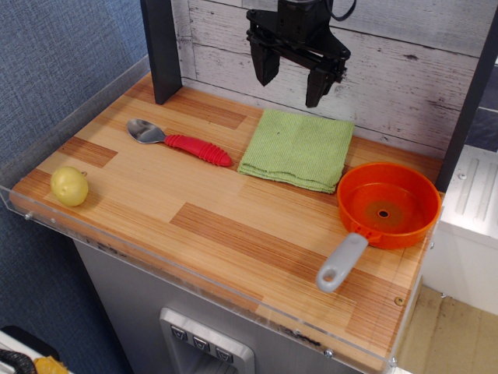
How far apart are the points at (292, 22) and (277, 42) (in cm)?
4.3
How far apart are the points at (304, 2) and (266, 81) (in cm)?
11.3
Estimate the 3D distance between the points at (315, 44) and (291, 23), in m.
0.027
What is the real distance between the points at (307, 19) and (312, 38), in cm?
2.5
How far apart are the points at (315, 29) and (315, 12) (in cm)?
1.8
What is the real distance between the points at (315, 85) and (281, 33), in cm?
5.3
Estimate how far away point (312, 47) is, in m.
0.395
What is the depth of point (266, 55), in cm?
43.8
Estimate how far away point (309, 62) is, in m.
0.415
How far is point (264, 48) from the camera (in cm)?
42.9
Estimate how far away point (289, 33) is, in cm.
39.6
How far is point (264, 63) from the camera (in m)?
0.442
